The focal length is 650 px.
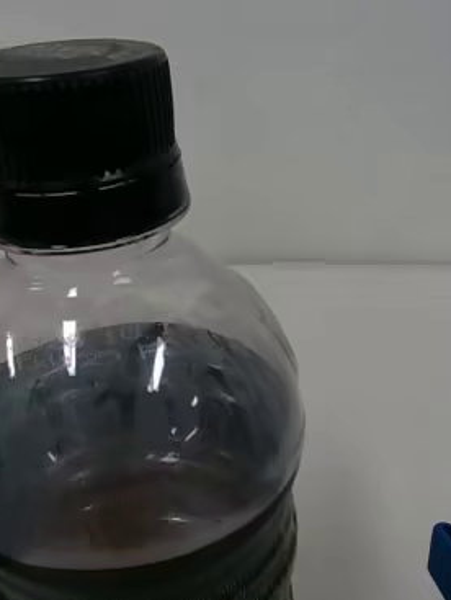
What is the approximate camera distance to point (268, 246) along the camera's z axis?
445 millimetres

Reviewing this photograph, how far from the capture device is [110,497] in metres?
0.095

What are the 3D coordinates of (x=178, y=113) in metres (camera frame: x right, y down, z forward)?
(-0.029, -0.113, 0.408)

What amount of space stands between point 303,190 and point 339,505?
0.751 feet

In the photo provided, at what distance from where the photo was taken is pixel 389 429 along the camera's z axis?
0.293 m

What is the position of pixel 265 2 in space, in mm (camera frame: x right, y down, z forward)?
(22, -164, 375)

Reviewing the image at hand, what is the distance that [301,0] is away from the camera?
14.69 inches

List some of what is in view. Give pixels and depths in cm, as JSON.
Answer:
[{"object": "bottle", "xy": [121, 496], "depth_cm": 9.6}]

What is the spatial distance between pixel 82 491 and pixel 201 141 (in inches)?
13.57

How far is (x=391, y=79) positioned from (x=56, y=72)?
33.9cm

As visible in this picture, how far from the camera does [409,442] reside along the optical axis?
0.286 m

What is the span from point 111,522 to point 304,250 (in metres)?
0.362

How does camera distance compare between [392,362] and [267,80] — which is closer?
[392,362]

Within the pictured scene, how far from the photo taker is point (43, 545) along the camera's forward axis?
3.76 inches

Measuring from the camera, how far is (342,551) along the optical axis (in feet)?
0.765

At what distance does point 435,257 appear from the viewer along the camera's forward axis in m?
0.439

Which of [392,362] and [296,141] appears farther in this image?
[296,141]

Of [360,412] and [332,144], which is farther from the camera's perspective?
[332,144]
